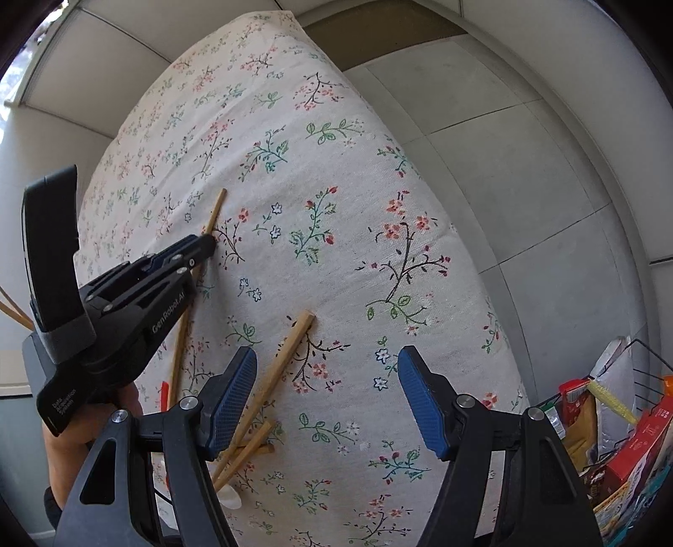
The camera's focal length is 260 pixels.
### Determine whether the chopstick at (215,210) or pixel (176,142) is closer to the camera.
the chopstick at (215,210)

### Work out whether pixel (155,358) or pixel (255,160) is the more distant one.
pixel (155,358)

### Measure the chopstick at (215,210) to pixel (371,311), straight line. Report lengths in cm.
15.5 cm

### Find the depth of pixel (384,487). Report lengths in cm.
14.5 cm

